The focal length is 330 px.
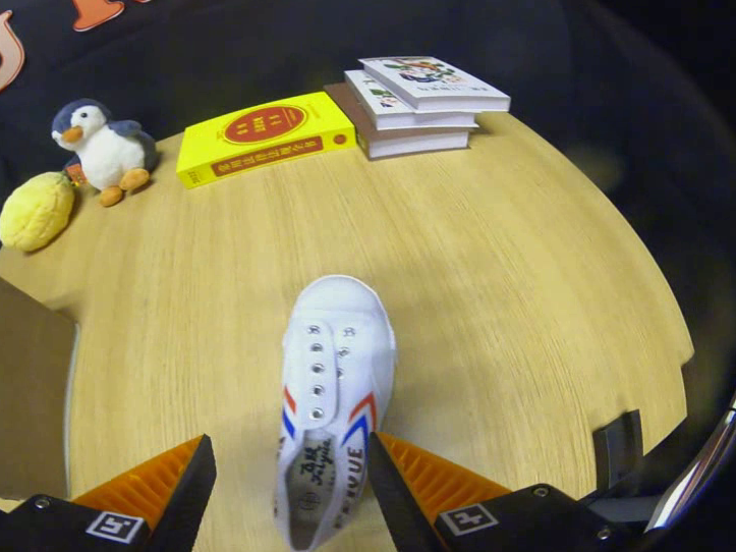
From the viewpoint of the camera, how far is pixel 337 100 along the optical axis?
0.501m

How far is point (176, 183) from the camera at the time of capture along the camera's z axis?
446 mm

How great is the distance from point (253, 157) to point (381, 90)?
0.795ft

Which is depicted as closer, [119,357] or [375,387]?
[375,387]

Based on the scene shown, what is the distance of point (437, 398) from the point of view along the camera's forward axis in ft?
0.842

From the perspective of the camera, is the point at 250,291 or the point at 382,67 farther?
the point at 382,67

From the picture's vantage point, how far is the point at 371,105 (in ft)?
1.385

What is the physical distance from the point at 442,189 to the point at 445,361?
0.245 m

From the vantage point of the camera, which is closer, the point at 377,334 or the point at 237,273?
the point at 377,334

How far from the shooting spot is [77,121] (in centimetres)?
31.6

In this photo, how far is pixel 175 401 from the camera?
25.2 cm

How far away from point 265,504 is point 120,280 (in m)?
0.346

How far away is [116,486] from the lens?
2.68 inches

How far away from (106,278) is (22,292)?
0.436 ft

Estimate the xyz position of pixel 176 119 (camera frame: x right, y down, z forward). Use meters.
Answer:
(-0.396, -0.423, 0.587)

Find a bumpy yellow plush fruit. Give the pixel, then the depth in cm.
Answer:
(36, 211), 33.9 cm

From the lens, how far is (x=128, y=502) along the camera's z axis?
0.061 m

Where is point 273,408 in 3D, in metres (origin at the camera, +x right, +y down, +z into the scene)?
(-0.076, 0.128, 0.252)
